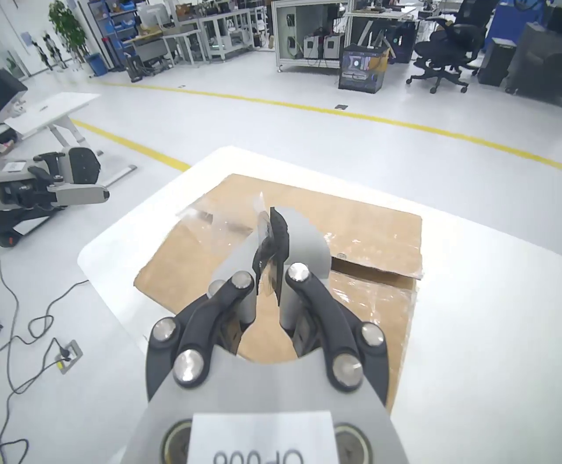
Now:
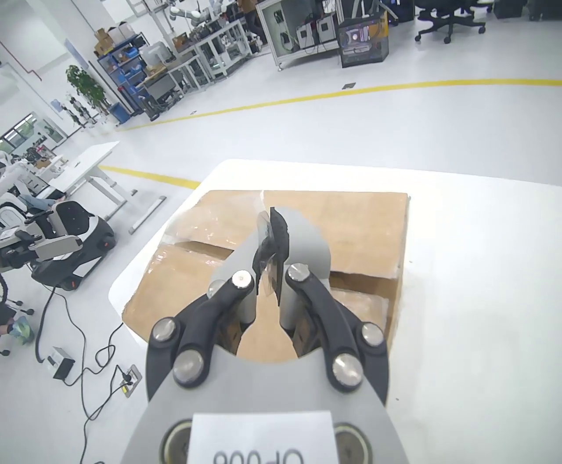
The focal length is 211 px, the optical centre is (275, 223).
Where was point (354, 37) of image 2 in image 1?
[356, 63]
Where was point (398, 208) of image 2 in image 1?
[411, 225]
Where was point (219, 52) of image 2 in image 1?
[222, 34]
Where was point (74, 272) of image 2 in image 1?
[15, 228]
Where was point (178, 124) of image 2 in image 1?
[162, 94]
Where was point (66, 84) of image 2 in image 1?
[46, 18]
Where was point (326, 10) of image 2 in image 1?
[334, 29]
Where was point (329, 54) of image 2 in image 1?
[328, 71]
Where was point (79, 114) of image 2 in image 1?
[49, 53]
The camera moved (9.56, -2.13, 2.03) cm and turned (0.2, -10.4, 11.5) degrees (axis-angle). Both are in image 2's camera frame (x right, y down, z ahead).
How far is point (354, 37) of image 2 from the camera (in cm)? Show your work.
Same point in image 1: (356, 63)
Lens distortion: too large to triangulate
Depth by eye ≈ 220.5 cm
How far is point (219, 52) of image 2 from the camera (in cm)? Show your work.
Same point in image 1: (222, 34)
Lens distortion: too large to triangulate
Depth by eye ≈ 413.0 cm
